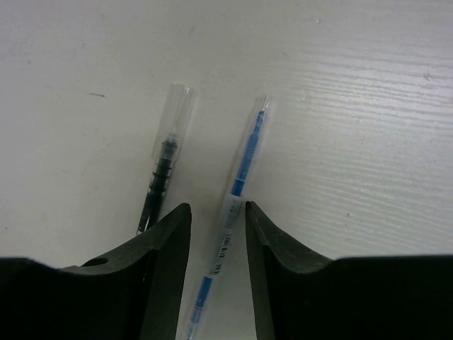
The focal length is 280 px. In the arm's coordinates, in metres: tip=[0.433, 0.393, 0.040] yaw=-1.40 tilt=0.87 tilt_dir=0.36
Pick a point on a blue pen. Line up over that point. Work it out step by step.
Blue pen: at (231, 205)
Spot straight below the gripper: (219, 207)
Error right in the picture ≈ 0.006 m
Error up in the picture ≈ 0.001 m
Picture right, in the arm's axes = (cos(yaw), sin(yaw)) = (cos(-1.40), sin(-1.40)) = (0.170, -0.985)
Picture up, in the arm's axes = (-sin(yaw), cos(yaw)) = (0.985, 0.170)
Move = error right × picture right + error up × picture up = 0.006 × (0.170, -0.985) + 0.001 × (0.985, 0.170) = (0.002, -0.006) m
Goal = tip + move = (0.433, 0.393) + (0.002, -0.006) = (0.435, 0.387) m
Length of the move = √(0.002² + (-0.006)²) = 0.006 m
Lined up to begin with (within 0.02 m)? 0.006 < 0.02, so yes
